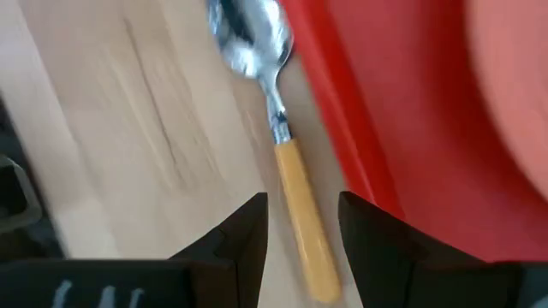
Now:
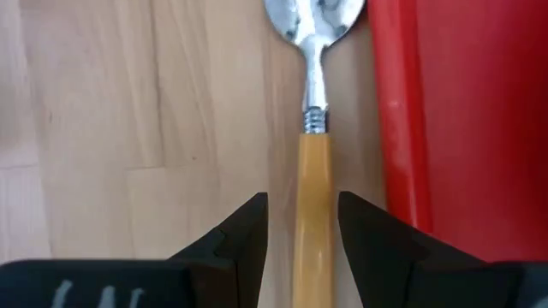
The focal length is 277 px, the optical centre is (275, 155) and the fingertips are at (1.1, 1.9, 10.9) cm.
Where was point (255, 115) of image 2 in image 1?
[241, 141]
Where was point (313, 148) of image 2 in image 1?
[286, 156]
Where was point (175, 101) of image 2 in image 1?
[181, 142]
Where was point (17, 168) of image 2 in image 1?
[86, 216]
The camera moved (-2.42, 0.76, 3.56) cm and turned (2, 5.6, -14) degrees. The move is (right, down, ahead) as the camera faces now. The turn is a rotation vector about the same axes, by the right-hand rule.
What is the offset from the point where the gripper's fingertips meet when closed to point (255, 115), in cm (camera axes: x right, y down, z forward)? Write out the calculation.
Same point in image 1: (241, 141)
Lens distortion: small
Corrected for the turn = (241, 141) rotated by (-2, -5.6, 14) degrees = (217, 139)
Shift in x = 217 - 255 = -38 px
Pixels from centre = 217 - 275 = -58 px
Depth = (focal length * move right - pixels from centre * move ahead) / shift = (277 * (-2.42) - (-58) * 3.56) / (-38) = (-670.34 - (-206.48)) / (-38) = -463.86 / (-38) = 12.2 cm
Right of the camera = (x - centre x) * depth / focal length = (255 - 275) * 12.2 / 277 = -0.9 cm
Down from the camera = (y - centre y) * depth / focal length = (115 - 155) * 12.2 / 277 = -1.8 cm
Offset = (right, down, depth) - fingertips = (-0.9, -1.8, 12.2) - (1.1, 1.9, 10.9) = (-2.0, -3.7, 1.3) cm
Is that point where the fingertips would close? no
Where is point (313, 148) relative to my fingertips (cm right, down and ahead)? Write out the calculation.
Same point in image 1: (286, 156)
Lens distortion: small
Corrected for the turn = (286, 156) rotated by (-2, -5.6, 14) degrees = (257, 165)
Shift in x = 257 - 313 = -56 px
Pixels from centre = 257 - 275 = -18 px
Depth = (focal length * move right - pixels from centre * move ahead) / shift = (277 * (-2.42) - (-18) * 3.56) / (-56) = (-670.34 - (-64.08)) / (-56) = -606.26 / (-56) = 10.8 cm
Right of the camera = (x - centre x) * depth / focal length = (313 - 275) * 10.8 / 277 = 1.5 cm
Down from the camera = (y - centre y) * depth / focal length = (148 - 155) * 10.8 / 277 = -0.3 cm
Offset = (right, down, depth) - fingertips = (1.5, -0.3, 10.8) - (1.1, 1.9, 10.9) = (0.4, -2.2, -0.1) cm
Is that point where the fingertips would close? no
